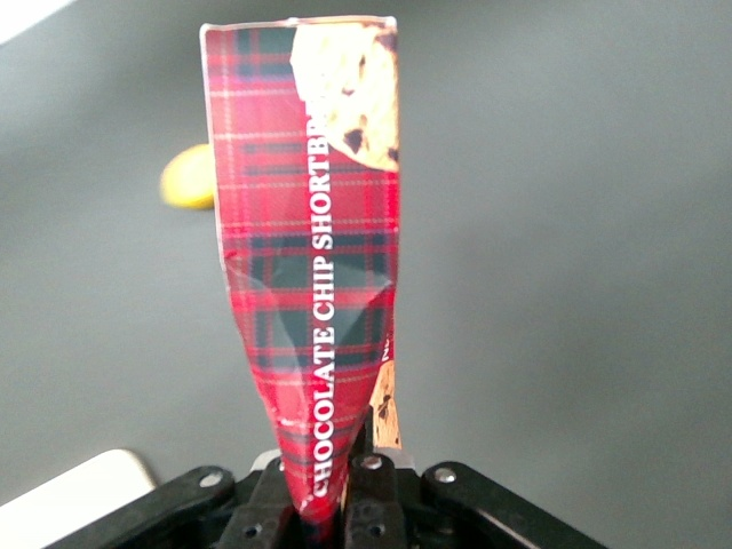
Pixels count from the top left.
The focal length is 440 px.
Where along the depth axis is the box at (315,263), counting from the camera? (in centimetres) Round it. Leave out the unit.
8
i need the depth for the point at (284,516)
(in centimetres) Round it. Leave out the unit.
9
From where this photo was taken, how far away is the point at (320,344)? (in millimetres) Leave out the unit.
84
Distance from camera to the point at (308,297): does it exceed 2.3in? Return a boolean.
true
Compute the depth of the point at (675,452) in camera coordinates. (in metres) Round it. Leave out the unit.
0.49
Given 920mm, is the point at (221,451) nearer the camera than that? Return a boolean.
true
